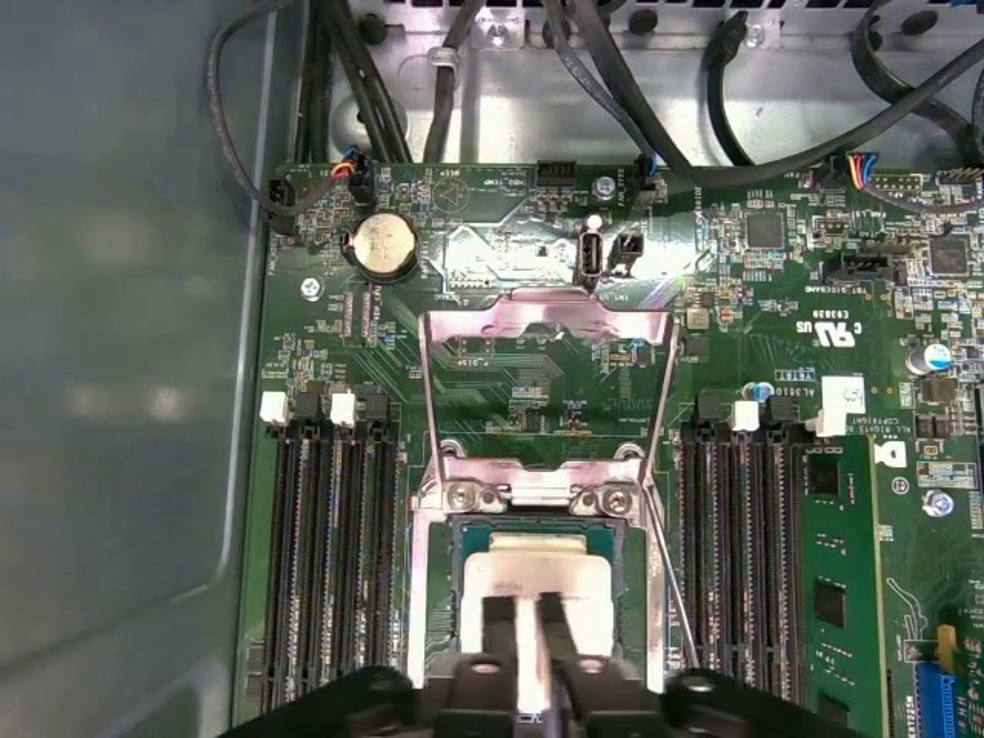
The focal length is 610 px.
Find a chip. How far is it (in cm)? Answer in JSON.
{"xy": [947, 249], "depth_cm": 19.3}
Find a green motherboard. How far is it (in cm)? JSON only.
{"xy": [794, 385], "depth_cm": 18.9}
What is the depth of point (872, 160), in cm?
17.9
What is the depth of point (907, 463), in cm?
18.5
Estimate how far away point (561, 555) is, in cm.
17.6
